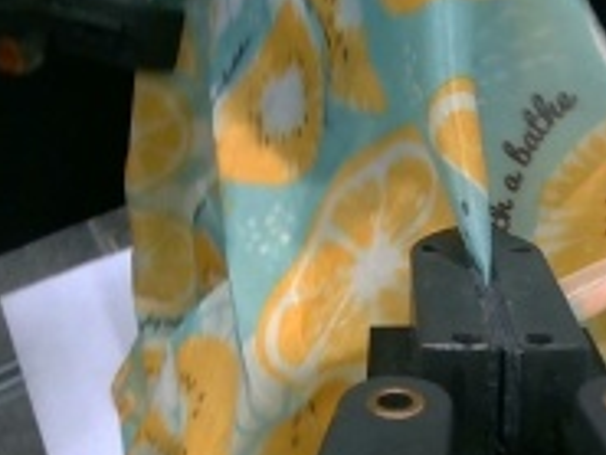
Estimate depth: the surface at (542,374). Answer in cm.
Answer:
7.5
How far off is the surface at (479,381) from the surface at (149,67), in cm?
Answer:
20.9
Please tell me the depth of the surface at (479,381) as seen from the camera. Answer in cm.
Answer:
7.7
How far is the surface at (466,325) from where the picture was taken, in cm?
Answer:
8.1
the surface at (70,148) vs the surface at (361,391), which is further away
Answer:
surface at (70,148)
